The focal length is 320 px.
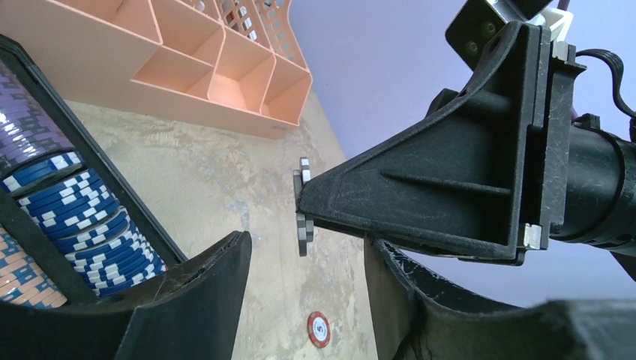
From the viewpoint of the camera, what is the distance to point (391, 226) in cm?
12.7

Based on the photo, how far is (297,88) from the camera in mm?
467

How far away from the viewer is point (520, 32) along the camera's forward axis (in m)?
0.137

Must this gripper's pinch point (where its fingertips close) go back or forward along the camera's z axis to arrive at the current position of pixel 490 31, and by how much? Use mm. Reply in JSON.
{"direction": "forward", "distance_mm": 38}

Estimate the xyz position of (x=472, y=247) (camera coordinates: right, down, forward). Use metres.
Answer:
(0.055, 0.023, 0.118)

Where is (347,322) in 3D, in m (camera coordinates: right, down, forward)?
(0.033, 0.187, 0.431)

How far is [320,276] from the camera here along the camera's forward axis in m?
0.427

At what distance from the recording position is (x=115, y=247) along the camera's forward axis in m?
0.175

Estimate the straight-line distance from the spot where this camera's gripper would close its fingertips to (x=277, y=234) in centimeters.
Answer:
25.3

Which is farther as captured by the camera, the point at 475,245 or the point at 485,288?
the point at 485,288

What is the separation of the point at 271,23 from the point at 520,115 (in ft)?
1.491

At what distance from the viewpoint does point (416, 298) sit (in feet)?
0.241

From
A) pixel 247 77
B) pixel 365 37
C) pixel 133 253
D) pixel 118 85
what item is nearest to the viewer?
pixel 133 253

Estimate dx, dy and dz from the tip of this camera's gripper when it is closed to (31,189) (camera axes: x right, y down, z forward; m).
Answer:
(-0.137, -0.022, 0.011)

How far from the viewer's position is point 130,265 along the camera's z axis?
17.8 centimetres

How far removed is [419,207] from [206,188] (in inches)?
10.11

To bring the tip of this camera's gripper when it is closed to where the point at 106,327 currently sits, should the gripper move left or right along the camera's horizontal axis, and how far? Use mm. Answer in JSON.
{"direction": "left", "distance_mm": 25}

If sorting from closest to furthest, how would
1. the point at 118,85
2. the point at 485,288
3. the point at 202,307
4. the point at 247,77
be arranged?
the point at 202,307 < the point at 118,85 < the point at 247,77 < the point at 485,288

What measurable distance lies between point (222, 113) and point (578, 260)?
0.596 meters

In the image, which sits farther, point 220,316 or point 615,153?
point 615,153

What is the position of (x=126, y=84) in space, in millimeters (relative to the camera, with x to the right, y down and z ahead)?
(-161, -81, 261)

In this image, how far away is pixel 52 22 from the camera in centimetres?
19.1

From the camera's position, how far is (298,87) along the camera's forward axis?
467 mm

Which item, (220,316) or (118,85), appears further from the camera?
(118,85)

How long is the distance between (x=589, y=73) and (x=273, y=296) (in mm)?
569

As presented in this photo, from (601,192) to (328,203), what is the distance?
12.1 centimetres

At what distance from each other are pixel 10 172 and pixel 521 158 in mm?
231
